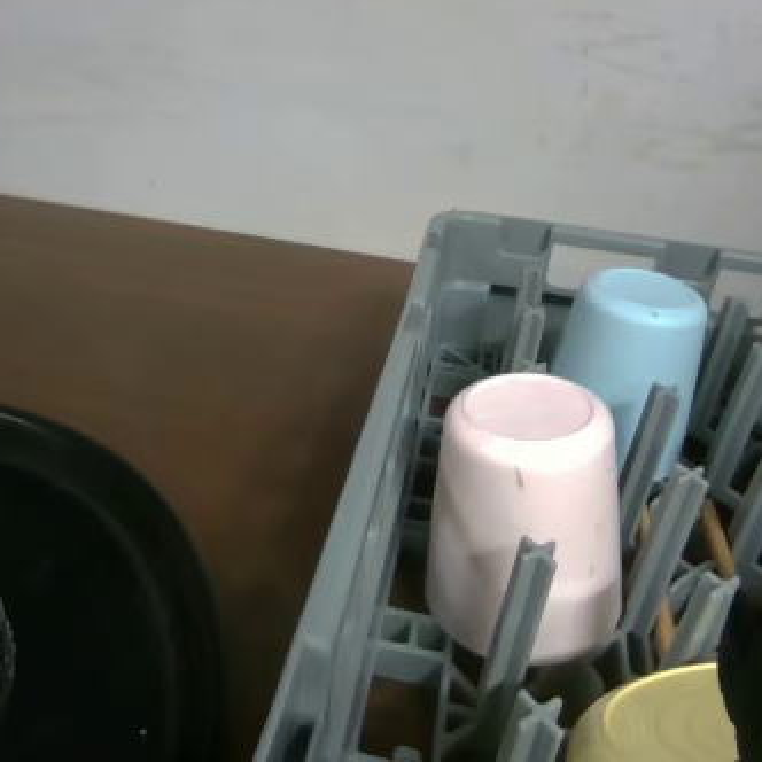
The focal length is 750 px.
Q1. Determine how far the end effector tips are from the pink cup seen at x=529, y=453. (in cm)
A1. 15.2

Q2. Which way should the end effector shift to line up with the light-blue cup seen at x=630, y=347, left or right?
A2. right

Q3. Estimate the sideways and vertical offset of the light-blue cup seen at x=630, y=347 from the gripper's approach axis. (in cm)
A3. right by 11.7, down by 6.5

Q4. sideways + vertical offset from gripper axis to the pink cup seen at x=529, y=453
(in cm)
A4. right by 5.3, down by 5.8

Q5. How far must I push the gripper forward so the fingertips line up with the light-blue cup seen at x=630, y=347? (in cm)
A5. 22.7

